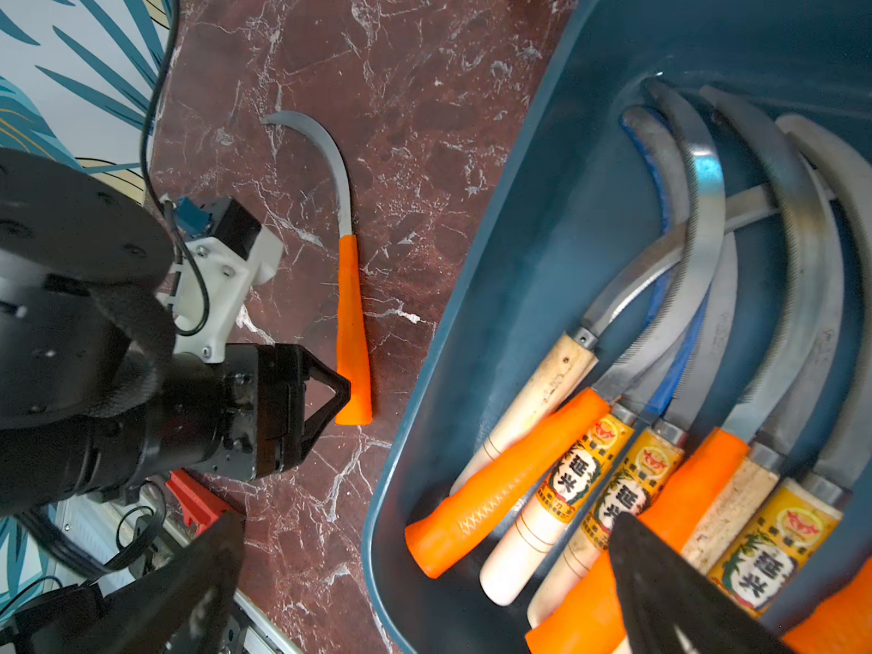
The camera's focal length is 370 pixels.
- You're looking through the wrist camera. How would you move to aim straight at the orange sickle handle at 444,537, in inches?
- 0 inches right and 5 inches down.
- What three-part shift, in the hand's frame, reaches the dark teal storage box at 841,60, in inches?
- 7 inches right, 4 inches up and 5 inches forward in the hand's frame.
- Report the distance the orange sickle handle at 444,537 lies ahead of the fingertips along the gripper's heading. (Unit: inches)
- Something like 3 inches.
